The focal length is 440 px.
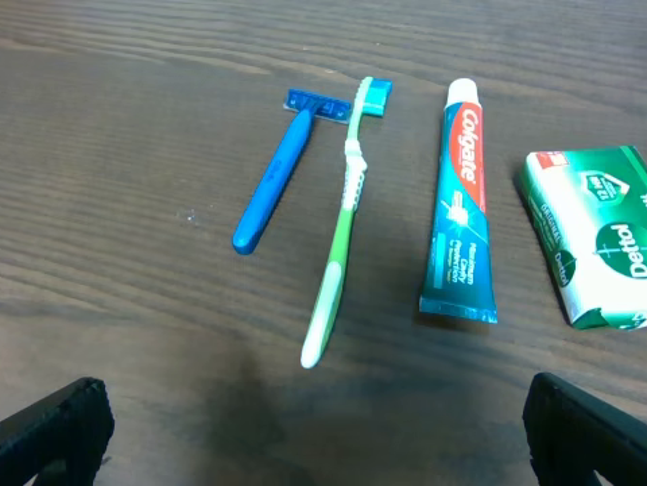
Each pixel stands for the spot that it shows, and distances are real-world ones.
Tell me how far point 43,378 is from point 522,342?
214 mm

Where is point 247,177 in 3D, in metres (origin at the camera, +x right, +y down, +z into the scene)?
(-0.043, -0.037, 0.247)

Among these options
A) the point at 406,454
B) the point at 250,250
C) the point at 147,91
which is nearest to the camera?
the point at 406,454

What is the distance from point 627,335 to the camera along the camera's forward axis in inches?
7.83

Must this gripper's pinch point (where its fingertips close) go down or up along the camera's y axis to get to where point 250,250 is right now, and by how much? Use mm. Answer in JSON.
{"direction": "up", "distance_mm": 30}

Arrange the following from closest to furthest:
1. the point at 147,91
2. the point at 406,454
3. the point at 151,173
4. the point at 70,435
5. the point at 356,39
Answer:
the point at 70,435 → the point at 406,454 → the point at 151,173 → the point at 147,91 → the point at 356,39

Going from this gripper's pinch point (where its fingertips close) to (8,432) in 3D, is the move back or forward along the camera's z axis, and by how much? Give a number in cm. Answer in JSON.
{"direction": "back", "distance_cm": 3.0}

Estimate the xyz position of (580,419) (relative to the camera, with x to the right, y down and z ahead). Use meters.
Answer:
(0.045, 0.031, 0.078)

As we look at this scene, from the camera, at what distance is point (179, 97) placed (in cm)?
28.2

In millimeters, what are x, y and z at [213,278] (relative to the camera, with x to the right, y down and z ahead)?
(-54, 18, 214)

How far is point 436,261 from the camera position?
0.21 m

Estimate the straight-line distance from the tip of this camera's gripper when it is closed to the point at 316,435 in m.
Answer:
0.09

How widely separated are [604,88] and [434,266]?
0.18 metres

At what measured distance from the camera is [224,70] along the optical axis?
296 mm

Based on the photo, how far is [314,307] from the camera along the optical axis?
0.21 m

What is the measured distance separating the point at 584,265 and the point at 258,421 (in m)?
0.15

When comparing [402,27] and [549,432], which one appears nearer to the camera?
[549,432]

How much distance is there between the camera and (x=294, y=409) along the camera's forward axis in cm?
18.2

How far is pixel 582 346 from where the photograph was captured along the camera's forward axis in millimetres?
196

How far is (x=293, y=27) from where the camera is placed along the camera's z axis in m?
0.32

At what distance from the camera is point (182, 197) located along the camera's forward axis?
240 millimetres

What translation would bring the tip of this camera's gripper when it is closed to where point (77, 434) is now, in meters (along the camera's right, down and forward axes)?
(-0.042, 0.003, -0.014)

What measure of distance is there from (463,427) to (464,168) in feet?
0.40

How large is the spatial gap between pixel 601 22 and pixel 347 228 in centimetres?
26.1

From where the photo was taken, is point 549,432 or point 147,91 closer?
point 549,432

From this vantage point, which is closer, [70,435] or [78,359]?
[70,435]

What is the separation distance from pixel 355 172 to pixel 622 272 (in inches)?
5.11
